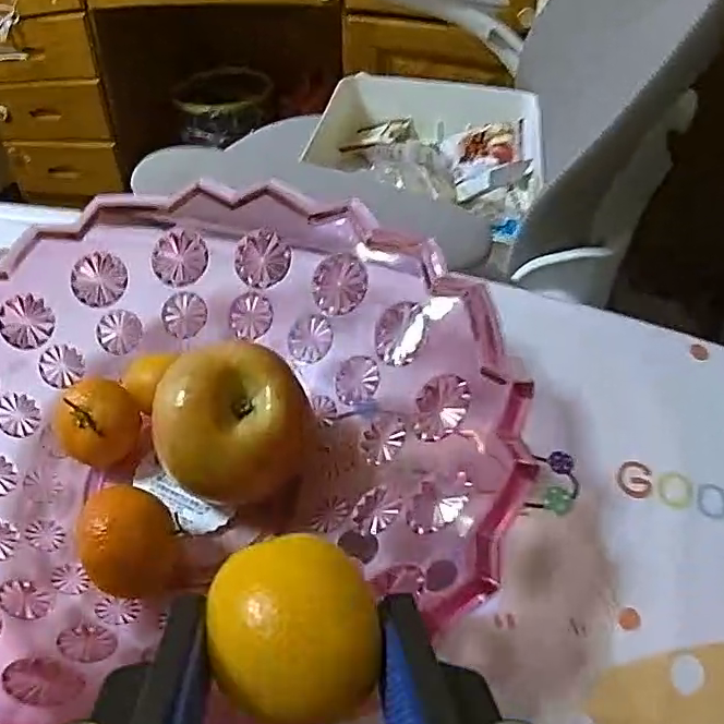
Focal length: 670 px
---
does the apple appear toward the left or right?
left

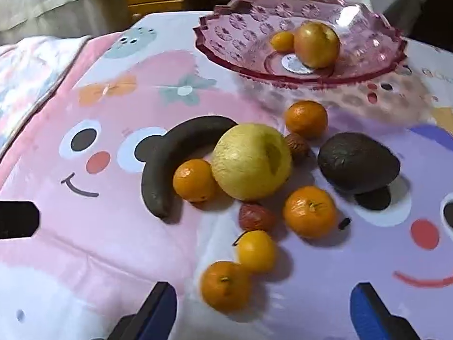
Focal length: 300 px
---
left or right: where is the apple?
right

